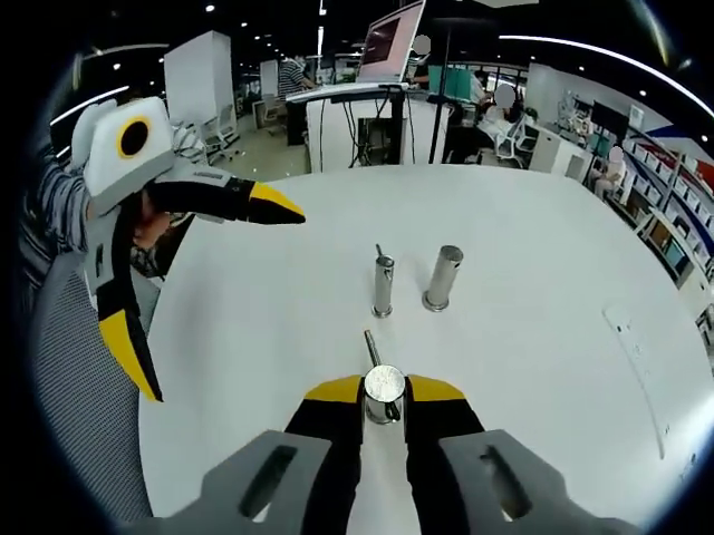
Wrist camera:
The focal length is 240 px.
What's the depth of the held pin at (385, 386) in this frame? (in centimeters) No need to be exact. 11 cm
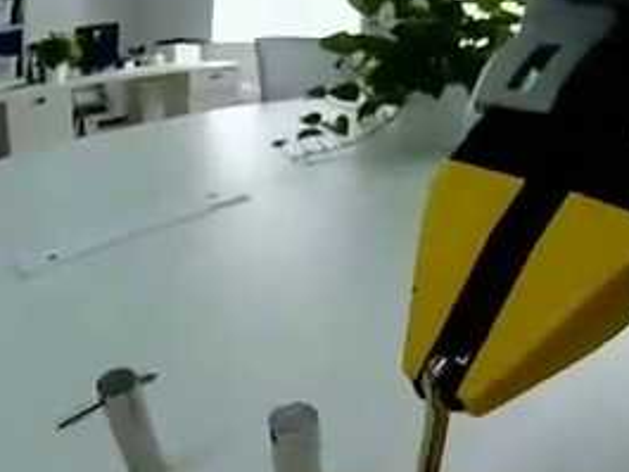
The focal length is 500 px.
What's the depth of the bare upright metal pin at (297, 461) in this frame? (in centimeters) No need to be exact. 18 cm
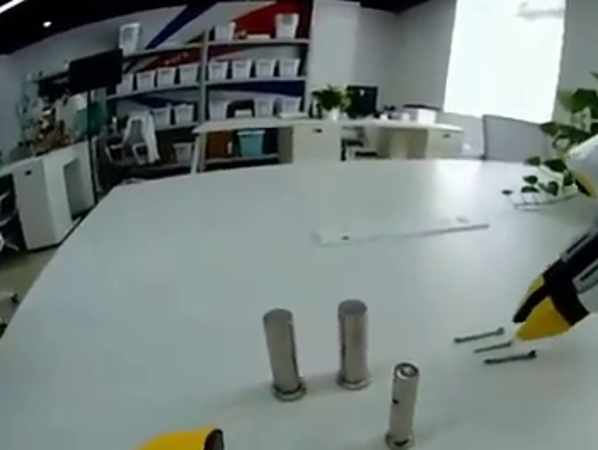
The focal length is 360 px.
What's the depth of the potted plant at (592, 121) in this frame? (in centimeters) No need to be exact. 64 cm
